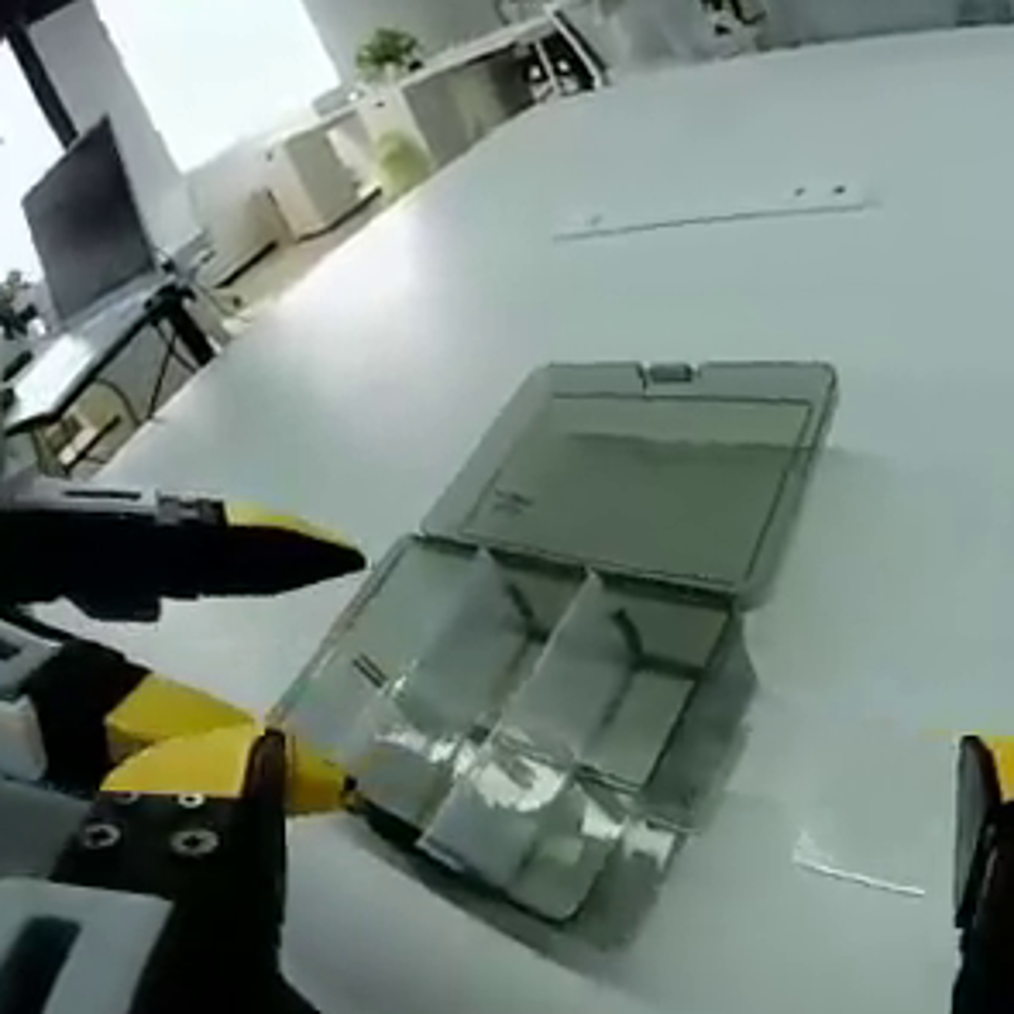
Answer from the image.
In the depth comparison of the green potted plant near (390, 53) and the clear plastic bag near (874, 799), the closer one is the clear plastic bag.
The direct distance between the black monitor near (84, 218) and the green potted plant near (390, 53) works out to 389.1 centimeters.
